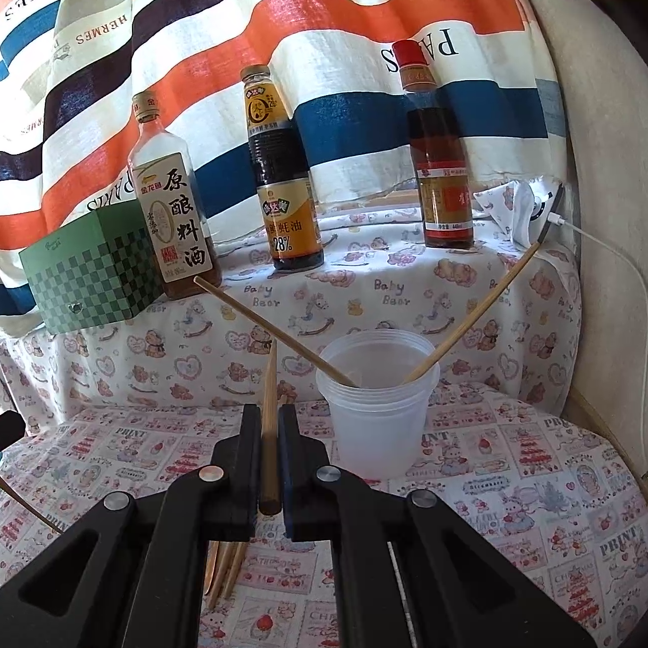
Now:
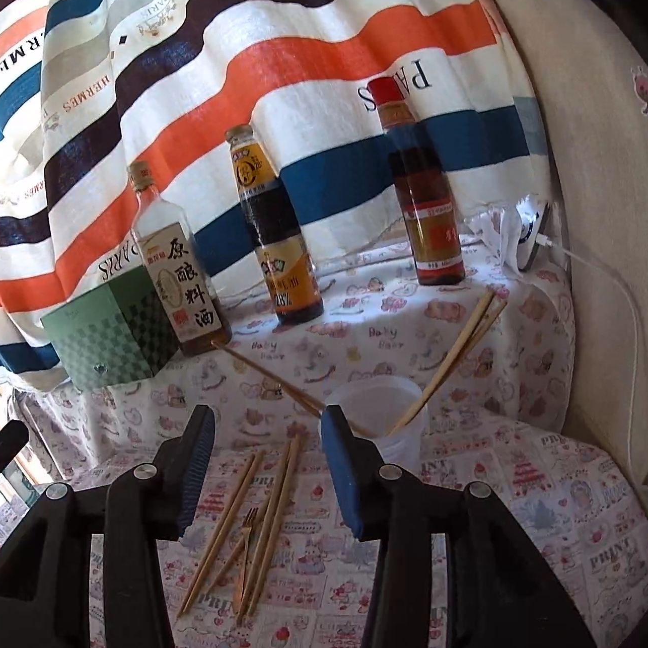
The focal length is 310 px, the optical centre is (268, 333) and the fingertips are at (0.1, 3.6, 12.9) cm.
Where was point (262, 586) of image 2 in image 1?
[240, 563]
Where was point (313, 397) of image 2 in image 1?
[308, 350]
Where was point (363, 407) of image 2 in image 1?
[365, 361]
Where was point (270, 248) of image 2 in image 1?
[275, 188]
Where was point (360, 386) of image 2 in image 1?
[363, 340]
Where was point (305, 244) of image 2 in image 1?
[313, 187]
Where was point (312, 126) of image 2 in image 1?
[336, 68]
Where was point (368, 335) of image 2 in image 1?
[373, 287]
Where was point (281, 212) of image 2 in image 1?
[291, 152]
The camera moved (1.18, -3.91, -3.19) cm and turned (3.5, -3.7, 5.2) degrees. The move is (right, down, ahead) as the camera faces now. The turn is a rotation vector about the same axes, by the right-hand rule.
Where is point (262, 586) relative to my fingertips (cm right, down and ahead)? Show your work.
Same point in image 1: (240, 563)
Lens distortion: large, but it has little effect on this depth
With the camera's turn undone = (240, 563) rotated by (-3.5, 3.7, -5.2) degrees = (282, 594)
Disparity in x = 282 - 262 = 20 px
Pixels from centre = 282 - 268 = 14 px
Depth = (focal length · move right - pixels from centre · move ahead) / disparity = (310 · 1.18 - 14 · (-3.19)) / 20 = (365.8 - (-44.66)) / 20 = 410.46 / 20 = 20.5 cm
Right of the camera ≈ -0.5 cm
Down from the camera ≈ 22.3 cm
From the fingertips = (right, down, depth) - fingertips = (-0.5, 22.3, 20.5) - (0.1, 3.6, 12.9) = (-0.6, 18.7, 7.6) cm
Would closing now pinch that exact spot? no
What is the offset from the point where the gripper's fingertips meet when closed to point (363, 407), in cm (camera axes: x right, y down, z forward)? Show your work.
Same point in image 1: (365, 361)
Lens distortion: too large to triangulate
Depth by eye ≈ 29.2 cm
Right of the camera ≈ 9.4 cm
Down from the camera ≈ 7.4 cm
From the fingertips = (right, down, depth) - fingertips = (9.4, 7.4, 29.2) - (0.1, 3.6, 12.9) = (9.3, 3.8, 16.3) cm
Would closing now pinch that exact spot? no
